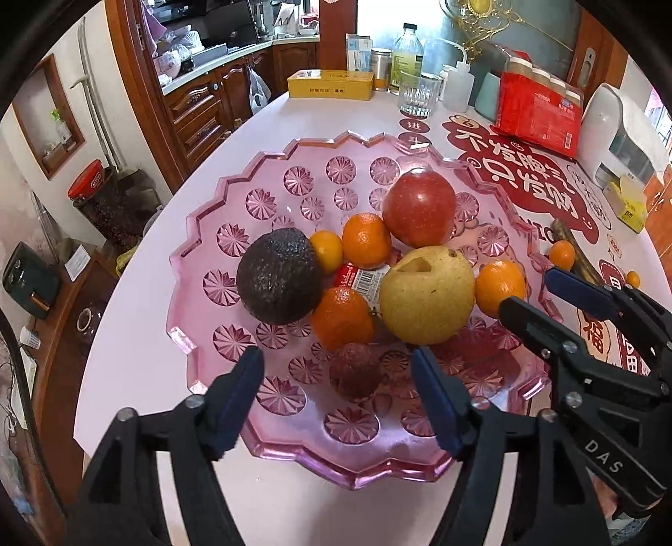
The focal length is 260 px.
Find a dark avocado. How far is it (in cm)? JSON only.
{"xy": [278, 277], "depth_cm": 14.5}
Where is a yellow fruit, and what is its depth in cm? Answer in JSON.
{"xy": [327, 243], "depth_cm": 20.0}
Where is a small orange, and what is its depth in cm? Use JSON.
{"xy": [341, 319], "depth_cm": 15.8}
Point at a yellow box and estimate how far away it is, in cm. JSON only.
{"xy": [306, 84], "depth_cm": 43.2}
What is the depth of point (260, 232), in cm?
20.6
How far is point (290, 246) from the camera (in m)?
0.16
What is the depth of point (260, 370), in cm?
10.4
